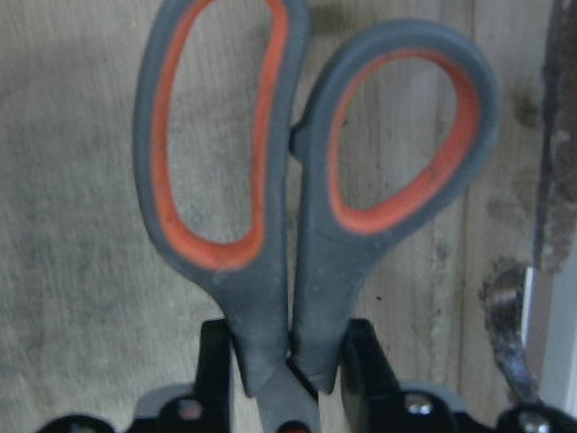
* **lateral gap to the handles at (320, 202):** 0.6 cm to the right
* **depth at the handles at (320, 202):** 13.4 cm
